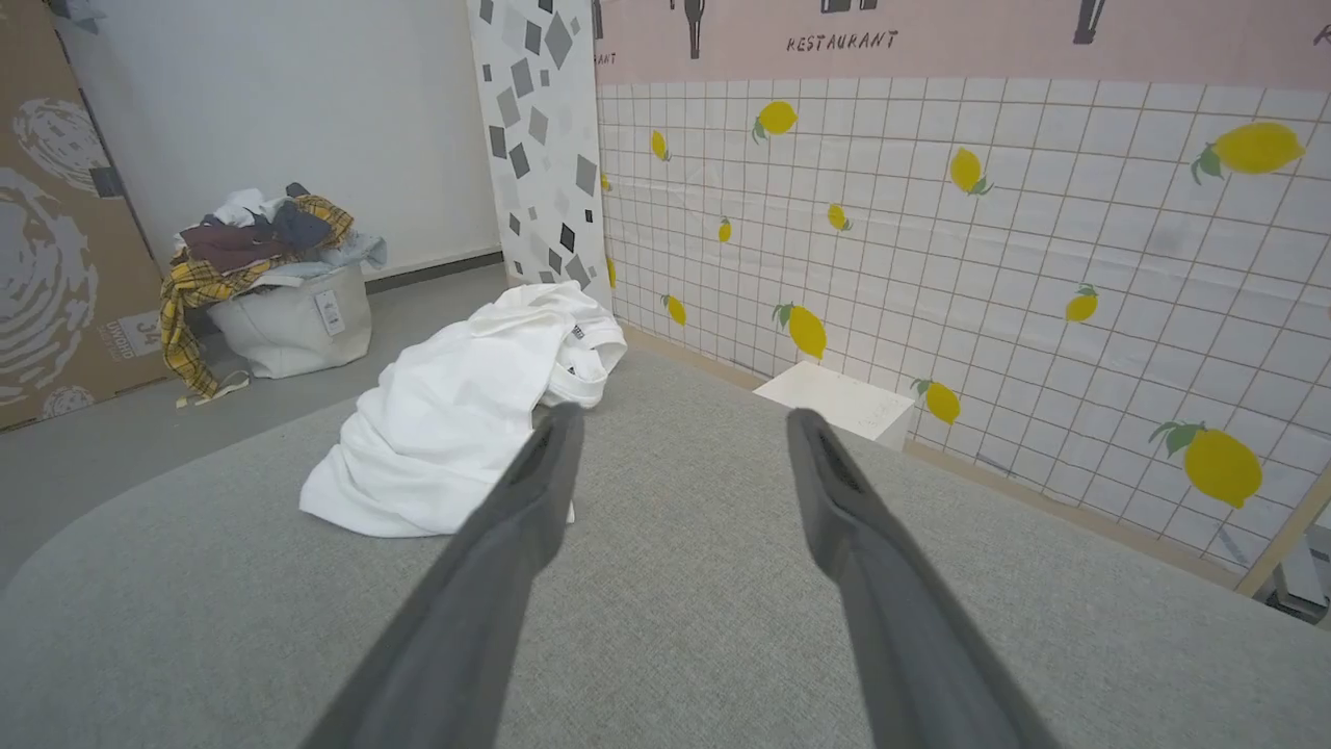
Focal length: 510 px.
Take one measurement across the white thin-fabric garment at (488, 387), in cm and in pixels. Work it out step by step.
True span ≈ 26.4 cm
Opposite edges: (337, 524), (588, 297)
Apparent span = √((588 − 337)² + (524 − 297)²) = 338 px
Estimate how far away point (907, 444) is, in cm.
90.1
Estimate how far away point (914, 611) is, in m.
0.06
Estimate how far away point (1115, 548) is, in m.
0.30
